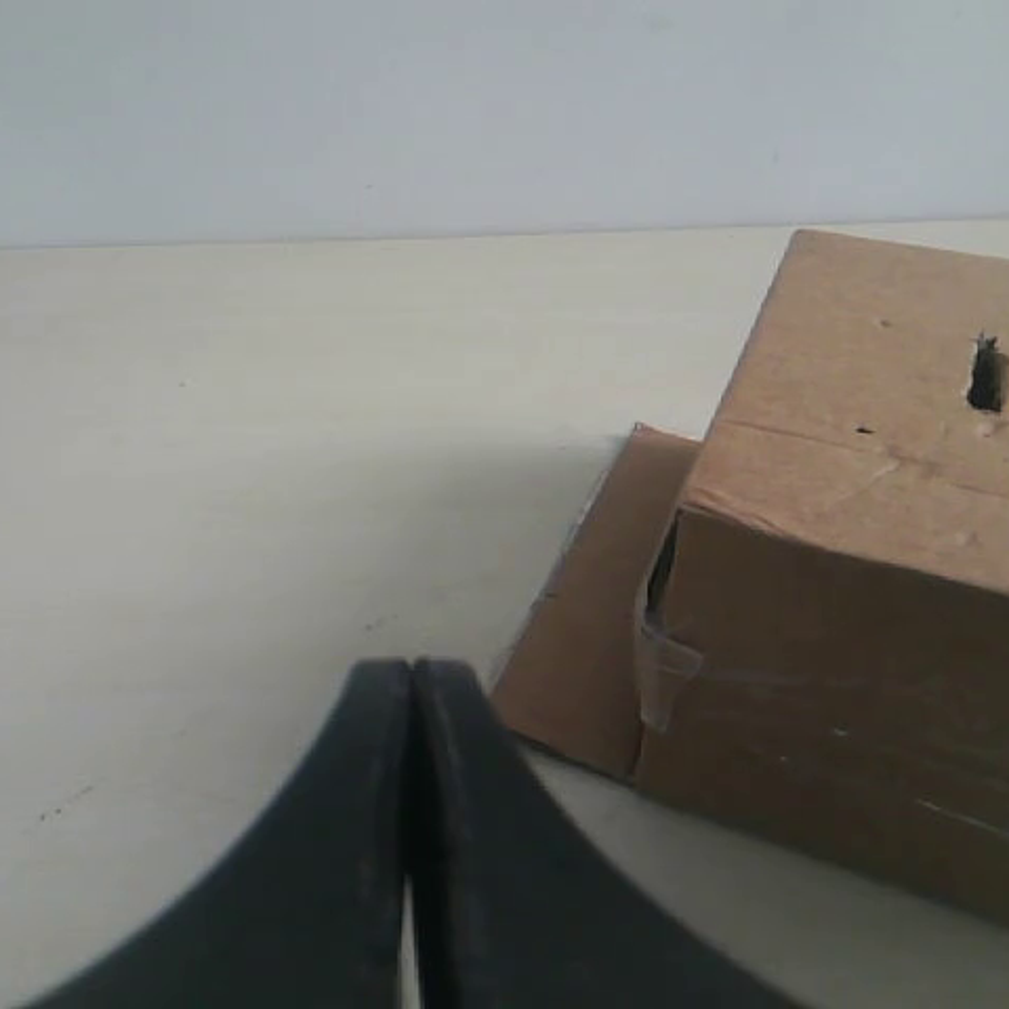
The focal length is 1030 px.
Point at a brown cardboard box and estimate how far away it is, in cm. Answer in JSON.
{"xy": [860, 656], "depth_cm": 26.4}
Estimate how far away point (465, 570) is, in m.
0.407
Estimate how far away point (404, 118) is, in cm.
62.1
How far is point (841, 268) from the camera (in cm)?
37.1
